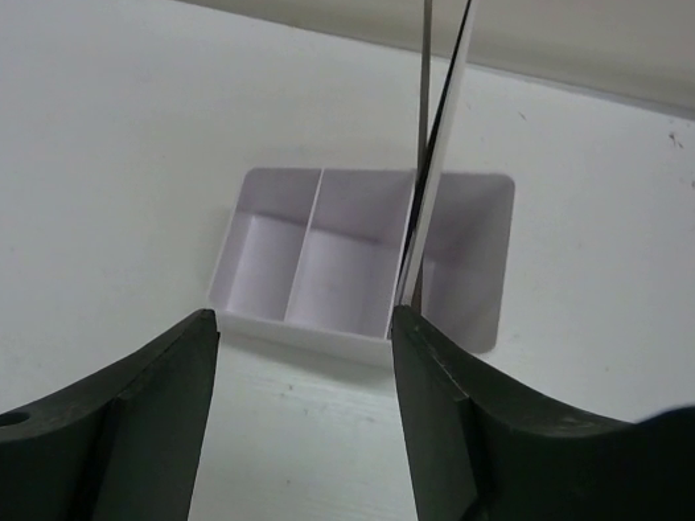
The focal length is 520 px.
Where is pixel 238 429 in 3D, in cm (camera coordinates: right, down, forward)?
(-7.2, 11.0, 34.0)

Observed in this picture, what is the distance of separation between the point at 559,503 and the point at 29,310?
0.378m

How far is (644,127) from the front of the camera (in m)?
0.448

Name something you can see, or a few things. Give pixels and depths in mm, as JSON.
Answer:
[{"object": "white divided box", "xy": [295, 262], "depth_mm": 374}]

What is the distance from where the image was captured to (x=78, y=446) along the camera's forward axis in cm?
6.4

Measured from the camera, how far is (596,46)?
0.427 m

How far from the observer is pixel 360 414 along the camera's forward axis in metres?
0.353

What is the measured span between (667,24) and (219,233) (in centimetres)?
36.8

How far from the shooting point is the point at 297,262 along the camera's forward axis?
367mm

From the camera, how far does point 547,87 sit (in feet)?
1.469

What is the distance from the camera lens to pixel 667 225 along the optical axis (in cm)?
42.3

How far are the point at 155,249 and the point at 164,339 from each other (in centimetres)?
27.1

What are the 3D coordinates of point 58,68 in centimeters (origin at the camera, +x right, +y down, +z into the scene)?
(-23.0, -15.3, 39.9)

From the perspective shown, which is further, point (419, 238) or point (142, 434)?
point (419, 238)

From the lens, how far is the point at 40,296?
0.348 metres

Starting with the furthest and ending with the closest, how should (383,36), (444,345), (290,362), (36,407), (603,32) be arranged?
1. (383,36)
2. (603,32)
3. (290,362)
4. (444,345)
5. (36,407)

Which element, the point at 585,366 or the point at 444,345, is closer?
the point at 444,345

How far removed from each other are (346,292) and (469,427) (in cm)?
30.1
